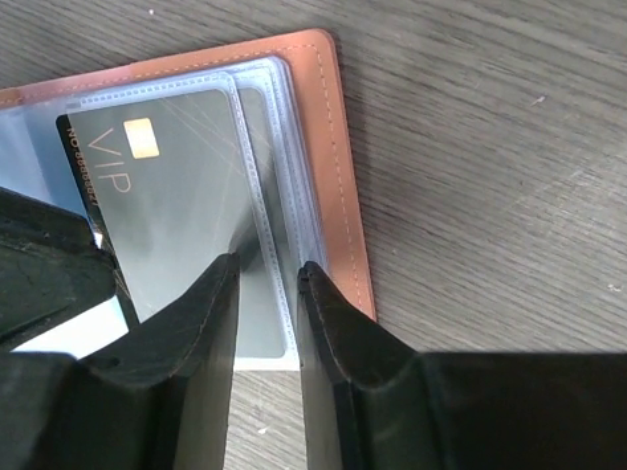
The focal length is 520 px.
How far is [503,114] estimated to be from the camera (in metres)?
0.130

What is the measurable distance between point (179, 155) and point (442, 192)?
7.2 centimetres

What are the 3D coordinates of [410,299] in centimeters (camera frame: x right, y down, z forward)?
(2.8, 1.9, 15.6)

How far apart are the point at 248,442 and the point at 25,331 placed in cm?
9.7

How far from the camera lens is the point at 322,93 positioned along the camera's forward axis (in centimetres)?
13.5

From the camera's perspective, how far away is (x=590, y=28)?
0.389 feet

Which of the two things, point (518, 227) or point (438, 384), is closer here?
point (438, 384)

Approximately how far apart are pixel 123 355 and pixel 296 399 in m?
0.114

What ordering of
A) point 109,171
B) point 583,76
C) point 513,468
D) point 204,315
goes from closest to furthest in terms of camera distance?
1. point 513,468
2. point 204,315
3. point 583,76
4. point 109,171

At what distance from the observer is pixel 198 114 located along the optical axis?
5.30 inches

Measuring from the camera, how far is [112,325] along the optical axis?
173 mm

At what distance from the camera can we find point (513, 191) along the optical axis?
0.449 ft

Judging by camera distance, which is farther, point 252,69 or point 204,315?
point 252,69

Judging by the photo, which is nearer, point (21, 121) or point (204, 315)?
point (204, 315)

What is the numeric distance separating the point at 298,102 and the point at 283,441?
0.400 feet

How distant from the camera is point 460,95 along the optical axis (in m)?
0.131

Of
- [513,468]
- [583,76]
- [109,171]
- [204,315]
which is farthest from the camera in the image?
[109,171]

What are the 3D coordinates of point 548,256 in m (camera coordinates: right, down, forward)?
(0.062, 0.005, 0.141)

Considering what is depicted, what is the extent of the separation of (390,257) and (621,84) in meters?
0.070

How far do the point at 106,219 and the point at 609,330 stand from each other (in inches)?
5.71

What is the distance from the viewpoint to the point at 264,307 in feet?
0.511

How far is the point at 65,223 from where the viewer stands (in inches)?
5.83

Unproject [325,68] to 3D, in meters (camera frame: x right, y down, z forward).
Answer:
(0.003, -0.043, 0.133)
